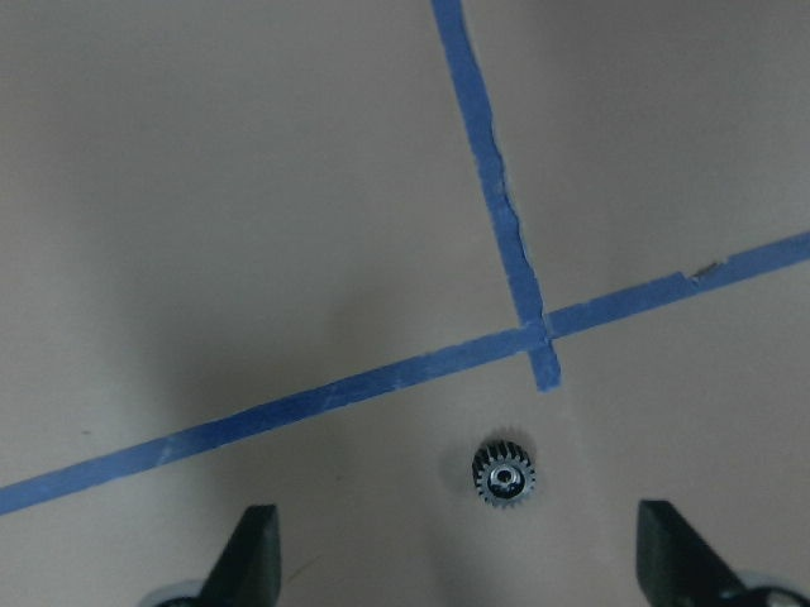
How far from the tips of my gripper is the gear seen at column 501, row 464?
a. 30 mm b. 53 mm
b
